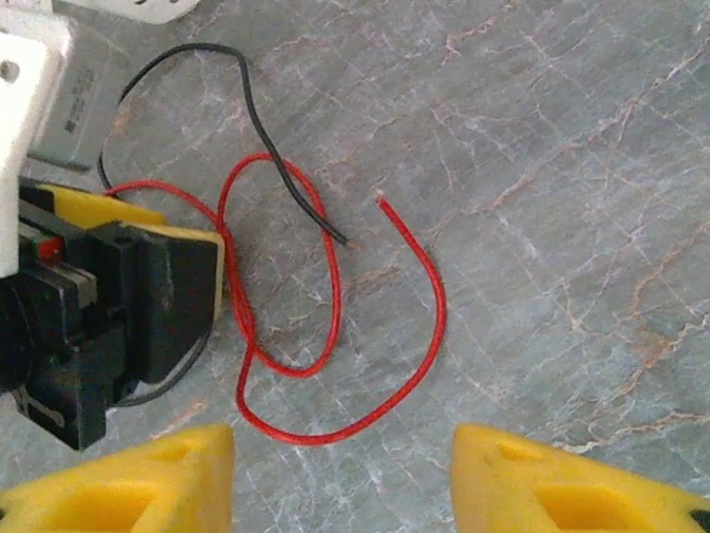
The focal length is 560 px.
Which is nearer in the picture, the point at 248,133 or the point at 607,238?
the point at 607,238

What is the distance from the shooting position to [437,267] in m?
0.218

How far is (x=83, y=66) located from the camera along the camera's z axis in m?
0.166

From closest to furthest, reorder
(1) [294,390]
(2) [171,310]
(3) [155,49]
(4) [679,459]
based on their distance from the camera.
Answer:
(4) [679,459] → (2) [171,310] → (1) [294,390] → (3) [155,49]

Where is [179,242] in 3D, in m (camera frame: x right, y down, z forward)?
(-0.062, -0.008, 0.197)

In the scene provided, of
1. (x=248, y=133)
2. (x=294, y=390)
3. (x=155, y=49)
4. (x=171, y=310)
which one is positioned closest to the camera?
(x=171, y=310)

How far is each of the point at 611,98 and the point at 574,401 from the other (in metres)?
0.107

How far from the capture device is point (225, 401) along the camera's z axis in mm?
254

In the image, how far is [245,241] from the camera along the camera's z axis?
0.261m

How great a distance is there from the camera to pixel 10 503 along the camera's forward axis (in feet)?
0.215

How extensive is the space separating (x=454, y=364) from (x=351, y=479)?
0.202 feet

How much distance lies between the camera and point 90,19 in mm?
338

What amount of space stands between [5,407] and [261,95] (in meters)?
0.234

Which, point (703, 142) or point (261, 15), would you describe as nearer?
point (703, 142)

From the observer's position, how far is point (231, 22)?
0.284 metres

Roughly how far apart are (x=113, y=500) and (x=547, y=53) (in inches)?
8.08

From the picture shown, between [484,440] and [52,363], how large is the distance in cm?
14.3

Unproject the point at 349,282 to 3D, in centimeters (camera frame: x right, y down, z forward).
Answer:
(-0.2, 0.7, 23.4)

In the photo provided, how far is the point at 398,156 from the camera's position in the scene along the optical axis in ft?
0.760

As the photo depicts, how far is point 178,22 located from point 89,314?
0.638 ft

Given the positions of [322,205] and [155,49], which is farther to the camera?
[155,49]

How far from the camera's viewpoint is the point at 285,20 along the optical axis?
0.269 metres

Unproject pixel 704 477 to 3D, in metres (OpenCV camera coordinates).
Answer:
(0.105, 0.063, 0.172)
